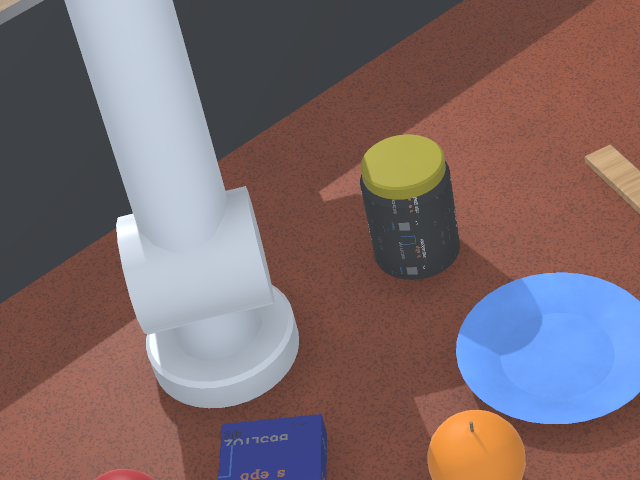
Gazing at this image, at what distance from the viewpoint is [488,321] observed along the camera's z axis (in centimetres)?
116.3

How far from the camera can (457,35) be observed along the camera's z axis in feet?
4.906

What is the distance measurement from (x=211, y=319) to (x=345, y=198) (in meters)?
0.264

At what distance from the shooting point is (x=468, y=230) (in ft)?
4.156

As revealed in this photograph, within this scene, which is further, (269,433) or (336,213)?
(336,213)

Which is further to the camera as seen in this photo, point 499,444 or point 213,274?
point 213,274

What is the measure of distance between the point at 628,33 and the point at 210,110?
1.509 feet

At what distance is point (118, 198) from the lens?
1.410 m

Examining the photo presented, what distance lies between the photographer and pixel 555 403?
1.092 meters

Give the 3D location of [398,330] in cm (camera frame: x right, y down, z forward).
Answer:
(7.0, 8.1, 119.0)

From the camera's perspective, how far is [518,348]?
1146 millimetres

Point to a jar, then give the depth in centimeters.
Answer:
(409, 207), 116.2 centimeters

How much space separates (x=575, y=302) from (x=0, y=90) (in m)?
0.566

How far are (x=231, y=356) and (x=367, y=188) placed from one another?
0.622 feet

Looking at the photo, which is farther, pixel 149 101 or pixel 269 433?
pixel 269 433

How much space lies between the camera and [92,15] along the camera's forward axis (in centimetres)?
97.1

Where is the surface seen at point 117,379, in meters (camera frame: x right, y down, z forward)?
(-0.183, 0.126, 1.205)

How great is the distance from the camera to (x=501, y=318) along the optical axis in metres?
1.166
